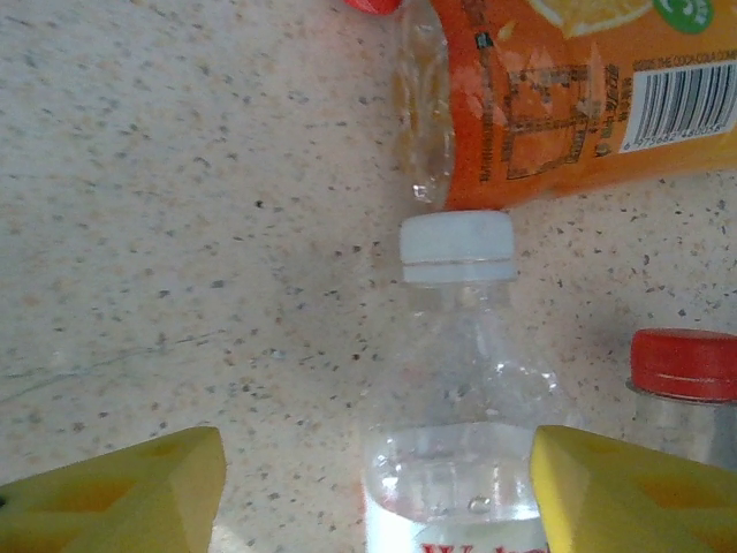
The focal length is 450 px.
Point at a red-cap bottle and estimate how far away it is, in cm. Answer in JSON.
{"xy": [684, 363], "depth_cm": 13.0}
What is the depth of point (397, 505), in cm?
10.8
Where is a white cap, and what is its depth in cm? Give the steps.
Pixel: (454, 247)
Endpoints: (400, 249), (512, 244)
Span in pixels = sqrt((512 - 400)^2 + (249 - 244)^2) = 112 px
Actual span ≈ 3.1 cm
Distance = focal length * actual span / span in pixels = 450 * 3.1 / 112 = 12.5 cm
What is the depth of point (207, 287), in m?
0.155
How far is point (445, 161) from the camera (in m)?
0.112
